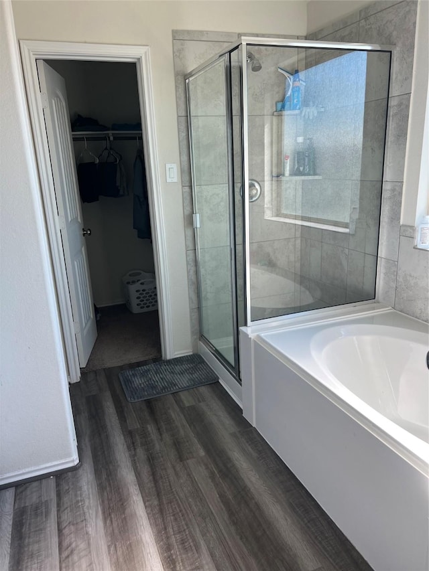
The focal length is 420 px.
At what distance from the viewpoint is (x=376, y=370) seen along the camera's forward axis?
6.82ft

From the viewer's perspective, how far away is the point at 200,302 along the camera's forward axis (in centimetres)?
313

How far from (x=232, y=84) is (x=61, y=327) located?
1.90 m

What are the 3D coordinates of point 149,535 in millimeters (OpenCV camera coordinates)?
(-265, 1014, 1700)

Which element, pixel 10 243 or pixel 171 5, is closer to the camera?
pixel 10 243

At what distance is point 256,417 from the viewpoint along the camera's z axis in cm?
229

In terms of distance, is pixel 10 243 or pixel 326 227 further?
pixel 326 227

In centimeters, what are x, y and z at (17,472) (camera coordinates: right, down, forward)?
(-95, 90, 202)

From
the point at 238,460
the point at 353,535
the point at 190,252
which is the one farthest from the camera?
the point at 190,252

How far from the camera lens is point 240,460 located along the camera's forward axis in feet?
6.83

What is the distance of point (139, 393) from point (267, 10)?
8.70 ft

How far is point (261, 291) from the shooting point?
2426 mm

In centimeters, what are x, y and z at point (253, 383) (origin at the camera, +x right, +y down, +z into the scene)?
(21, 53, 226)

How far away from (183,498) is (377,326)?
1.27m

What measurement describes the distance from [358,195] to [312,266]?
0.52 meters

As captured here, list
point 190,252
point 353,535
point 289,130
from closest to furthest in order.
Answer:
point 353,535, point 289,130, point 190,252

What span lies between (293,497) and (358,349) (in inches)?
30.3

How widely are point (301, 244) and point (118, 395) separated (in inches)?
61.2

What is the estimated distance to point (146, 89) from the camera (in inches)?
104

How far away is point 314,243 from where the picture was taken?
270cm

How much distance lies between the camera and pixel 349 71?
91.4 inches

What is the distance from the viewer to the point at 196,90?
2641 mm

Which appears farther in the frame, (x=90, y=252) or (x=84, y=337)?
(x=90, y=252)
